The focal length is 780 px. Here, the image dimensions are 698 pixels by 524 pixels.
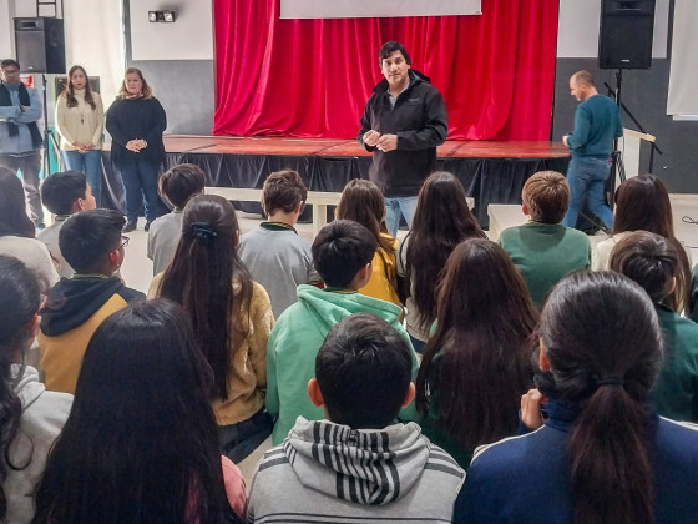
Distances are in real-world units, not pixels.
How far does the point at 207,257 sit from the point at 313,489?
990 mm

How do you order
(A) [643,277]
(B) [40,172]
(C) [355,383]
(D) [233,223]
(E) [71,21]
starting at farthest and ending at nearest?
(E) [71,21]
(B) [40,172]
(D) [233,223]
(A) [643,277]
(C) [355,383]

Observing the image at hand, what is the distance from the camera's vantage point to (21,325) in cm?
138

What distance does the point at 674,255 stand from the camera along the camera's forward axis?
5.80 feet

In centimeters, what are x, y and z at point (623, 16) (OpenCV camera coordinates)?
(231, -206, 657)

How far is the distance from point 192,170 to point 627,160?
15.5 ft

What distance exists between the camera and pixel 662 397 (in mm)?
1640

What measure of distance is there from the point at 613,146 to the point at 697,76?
2026mm

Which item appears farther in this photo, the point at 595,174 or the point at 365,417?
the point at 595,174

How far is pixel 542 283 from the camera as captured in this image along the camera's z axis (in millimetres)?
2495

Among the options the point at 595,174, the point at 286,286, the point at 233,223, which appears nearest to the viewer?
the point at 233,223

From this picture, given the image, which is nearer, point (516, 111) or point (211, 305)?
point (211, 305)

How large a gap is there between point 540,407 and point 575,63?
7220mm

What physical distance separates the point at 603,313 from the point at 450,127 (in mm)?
7258

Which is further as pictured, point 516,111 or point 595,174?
point 516,111

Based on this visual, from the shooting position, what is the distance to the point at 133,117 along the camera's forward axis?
6.04m

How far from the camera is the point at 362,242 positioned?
1.91 metres

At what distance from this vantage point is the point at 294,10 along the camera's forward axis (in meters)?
8.15

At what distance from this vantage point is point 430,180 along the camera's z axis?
2596 millimetres

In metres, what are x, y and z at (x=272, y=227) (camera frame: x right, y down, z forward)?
(-0.25, -0.11, 2.60)

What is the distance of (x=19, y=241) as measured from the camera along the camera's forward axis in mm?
2164

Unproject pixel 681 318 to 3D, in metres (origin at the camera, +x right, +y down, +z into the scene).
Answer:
(0.73, 0.12, 1.71)

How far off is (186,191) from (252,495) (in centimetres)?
218
